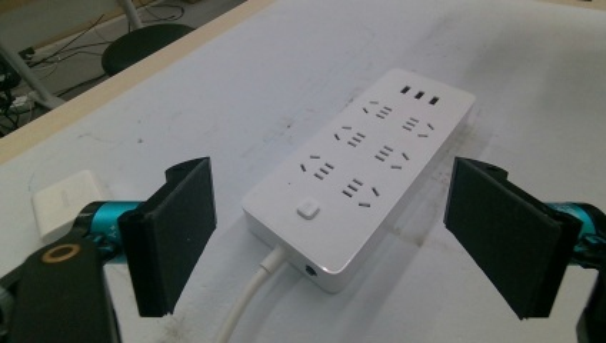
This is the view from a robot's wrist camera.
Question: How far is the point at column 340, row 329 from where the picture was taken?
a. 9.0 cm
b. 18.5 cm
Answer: b. 18.5 cm

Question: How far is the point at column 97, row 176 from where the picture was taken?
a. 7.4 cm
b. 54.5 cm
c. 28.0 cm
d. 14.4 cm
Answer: c. 28.0 cm

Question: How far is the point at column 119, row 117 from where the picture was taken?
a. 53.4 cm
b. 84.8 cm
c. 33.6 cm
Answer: c. 33.6 cm

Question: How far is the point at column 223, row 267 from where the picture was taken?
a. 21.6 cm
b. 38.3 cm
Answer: a. 21.6 cm

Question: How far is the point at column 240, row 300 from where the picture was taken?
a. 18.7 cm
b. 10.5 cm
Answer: a. 18.7 cm

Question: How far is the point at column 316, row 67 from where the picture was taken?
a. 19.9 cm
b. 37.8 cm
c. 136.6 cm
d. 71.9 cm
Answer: b. 37.8 cm

